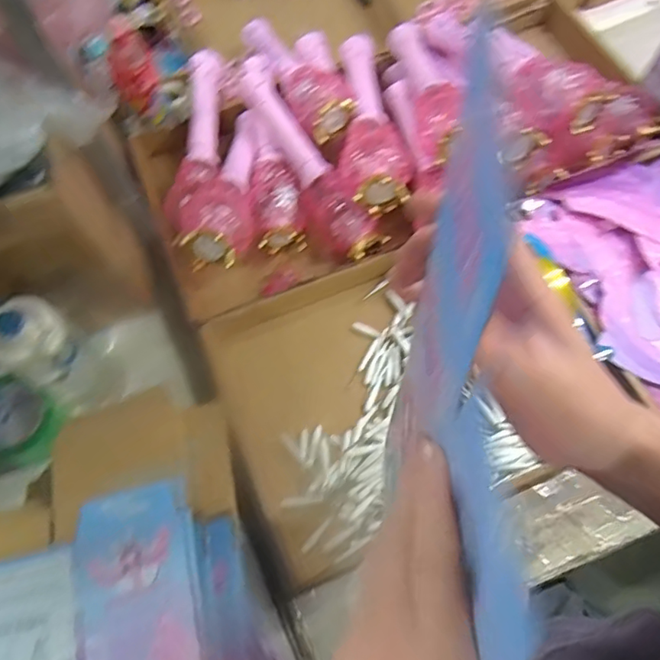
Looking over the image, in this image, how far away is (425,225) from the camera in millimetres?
770

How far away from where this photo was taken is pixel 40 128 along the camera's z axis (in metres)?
0.523

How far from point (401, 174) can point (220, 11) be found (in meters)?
0.606

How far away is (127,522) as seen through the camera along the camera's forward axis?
0.458 meters

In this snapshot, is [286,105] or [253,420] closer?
[253,420]

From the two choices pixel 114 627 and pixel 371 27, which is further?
pixel 371 27

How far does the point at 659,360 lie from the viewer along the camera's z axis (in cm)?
68.5

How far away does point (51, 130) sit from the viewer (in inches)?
20.90

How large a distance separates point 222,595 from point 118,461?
14.9 cm

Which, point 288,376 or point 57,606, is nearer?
point 57,606

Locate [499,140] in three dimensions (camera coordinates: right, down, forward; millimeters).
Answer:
(236, -263, 759)

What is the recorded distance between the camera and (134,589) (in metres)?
0.433

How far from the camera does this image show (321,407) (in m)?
0.767

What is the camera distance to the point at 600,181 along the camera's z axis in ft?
2.553

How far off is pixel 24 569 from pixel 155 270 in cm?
40.9

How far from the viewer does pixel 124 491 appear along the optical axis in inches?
18.44

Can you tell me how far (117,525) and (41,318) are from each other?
24.1 centimetres

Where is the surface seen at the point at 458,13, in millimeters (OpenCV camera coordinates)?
(239, -587, 1013)

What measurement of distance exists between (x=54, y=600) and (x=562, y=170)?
0.798 meters

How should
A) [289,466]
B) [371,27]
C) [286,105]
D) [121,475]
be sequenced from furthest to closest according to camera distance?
[371,27], [286,105], [289,466], [121,475]

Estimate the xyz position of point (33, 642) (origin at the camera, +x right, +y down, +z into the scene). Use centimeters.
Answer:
(-22.6, 23.7, 41.6)

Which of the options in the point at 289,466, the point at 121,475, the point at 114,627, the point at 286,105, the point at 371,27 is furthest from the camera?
the point at 371,27

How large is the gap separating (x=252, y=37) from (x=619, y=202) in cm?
65.3
